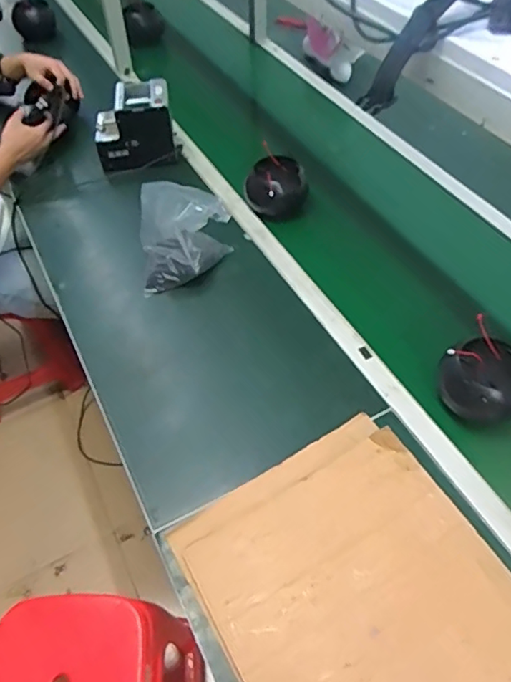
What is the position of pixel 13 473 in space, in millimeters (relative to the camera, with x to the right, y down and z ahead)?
(-736, 403, 1657)

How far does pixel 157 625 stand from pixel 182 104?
1581mm

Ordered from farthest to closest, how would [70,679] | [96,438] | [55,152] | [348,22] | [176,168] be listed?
[96,438] > [55,152] > [176,168] > [70,679] > [348,22]

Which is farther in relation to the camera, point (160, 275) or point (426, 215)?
point (426, 215)

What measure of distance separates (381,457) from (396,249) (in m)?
0.685

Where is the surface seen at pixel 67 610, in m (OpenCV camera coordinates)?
(-0.325, 0.464, 0.945)

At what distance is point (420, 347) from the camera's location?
53.11 inches

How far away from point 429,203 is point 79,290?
114.5 centimetres

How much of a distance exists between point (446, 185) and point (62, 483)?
4.405 feet

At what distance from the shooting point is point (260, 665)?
632 mm

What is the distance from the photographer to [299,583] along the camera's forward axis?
2.246ft

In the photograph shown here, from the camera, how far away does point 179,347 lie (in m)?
0.962

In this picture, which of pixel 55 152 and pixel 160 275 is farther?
pixel 55 152

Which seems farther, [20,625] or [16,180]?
[16,180]

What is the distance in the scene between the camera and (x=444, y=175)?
1112 millimetres

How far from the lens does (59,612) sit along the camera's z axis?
943 millimetres

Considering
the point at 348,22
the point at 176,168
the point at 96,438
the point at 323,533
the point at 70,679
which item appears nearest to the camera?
the point at 348,22

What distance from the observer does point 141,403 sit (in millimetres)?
904

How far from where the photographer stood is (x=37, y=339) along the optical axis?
171.6 cm

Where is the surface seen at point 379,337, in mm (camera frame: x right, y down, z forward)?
(311, -11, 1368)

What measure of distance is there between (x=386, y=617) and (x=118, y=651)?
0.494m

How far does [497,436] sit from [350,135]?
108.0cm

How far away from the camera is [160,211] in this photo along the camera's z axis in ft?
3.268
